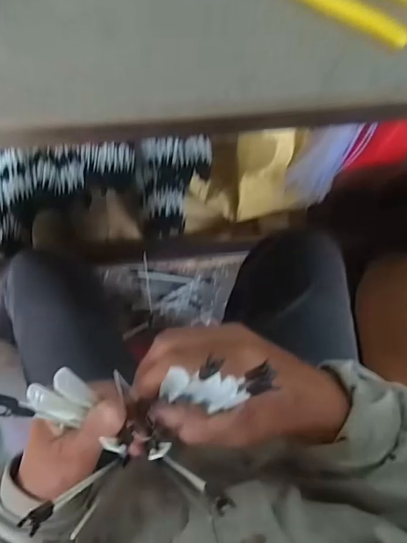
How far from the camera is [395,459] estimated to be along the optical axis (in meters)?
0.254

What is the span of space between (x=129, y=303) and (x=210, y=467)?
75.5 cm

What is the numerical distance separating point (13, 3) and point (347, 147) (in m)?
0.597

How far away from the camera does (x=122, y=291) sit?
1.065m

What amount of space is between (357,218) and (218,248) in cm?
38.2

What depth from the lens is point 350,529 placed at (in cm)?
22.0

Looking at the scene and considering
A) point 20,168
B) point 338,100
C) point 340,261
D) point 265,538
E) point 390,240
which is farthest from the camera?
point 390,240

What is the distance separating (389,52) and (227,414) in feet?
0.932

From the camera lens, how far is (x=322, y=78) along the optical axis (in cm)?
32.2

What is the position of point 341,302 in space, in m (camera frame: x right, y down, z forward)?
(0.180, 0.045, 0.567)

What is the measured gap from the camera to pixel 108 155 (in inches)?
34.00

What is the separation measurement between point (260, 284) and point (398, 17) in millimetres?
335

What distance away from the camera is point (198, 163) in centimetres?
87.0

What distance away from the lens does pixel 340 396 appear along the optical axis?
0.260 m

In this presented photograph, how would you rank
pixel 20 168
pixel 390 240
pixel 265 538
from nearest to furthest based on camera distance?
pixel 265 538
pixel 20 168
pixel 390 240

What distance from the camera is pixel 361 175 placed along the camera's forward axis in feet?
3.820

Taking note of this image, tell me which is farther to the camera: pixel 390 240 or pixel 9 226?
pixel 390 240

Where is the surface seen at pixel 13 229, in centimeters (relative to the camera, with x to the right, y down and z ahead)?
(-45.1, -9.6, 95.8)

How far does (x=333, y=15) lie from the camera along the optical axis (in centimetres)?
33.2

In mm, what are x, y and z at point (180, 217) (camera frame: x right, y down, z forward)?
(-56, -118, 961)

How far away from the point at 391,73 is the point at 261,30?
99 millimetres

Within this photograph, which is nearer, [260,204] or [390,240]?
[260,204]

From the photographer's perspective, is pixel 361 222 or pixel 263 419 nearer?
pixel 263 419
